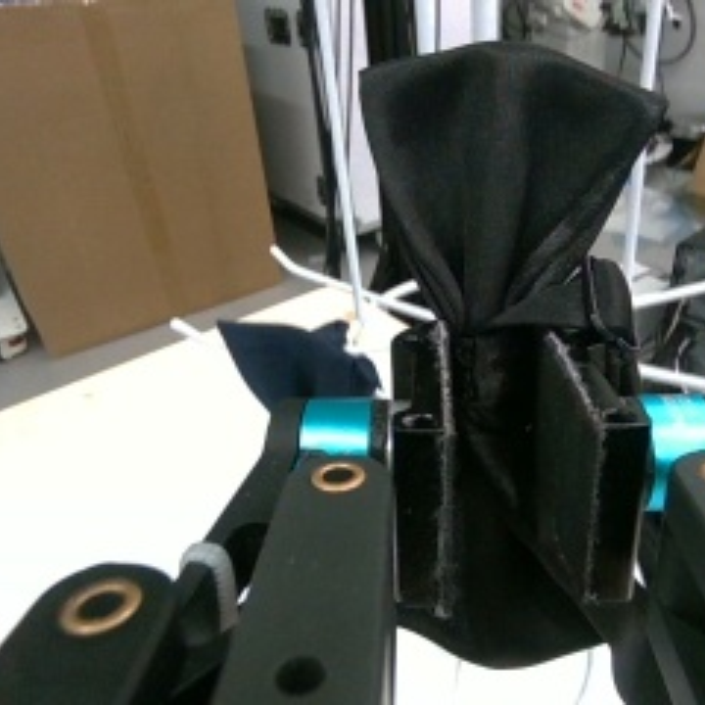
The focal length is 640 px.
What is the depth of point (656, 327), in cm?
164.4
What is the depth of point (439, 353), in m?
0.095
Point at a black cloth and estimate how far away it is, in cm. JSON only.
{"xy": [509, 133], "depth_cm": 9.4}
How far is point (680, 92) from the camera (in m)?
3.092
